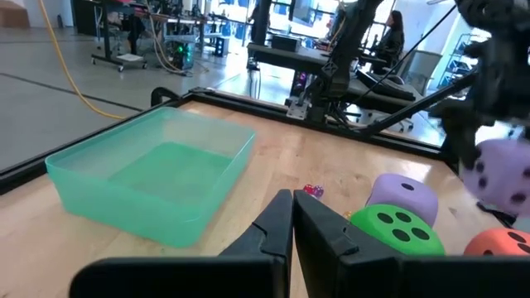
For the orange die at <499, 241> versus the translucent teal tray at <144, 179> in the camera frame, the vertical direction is down.
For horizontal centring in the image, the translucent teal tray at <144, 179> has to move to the right.
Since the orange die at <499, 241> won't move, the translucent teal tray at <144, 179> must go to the right in the image to meet it.
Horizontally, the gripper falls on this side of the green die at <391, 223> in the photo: left
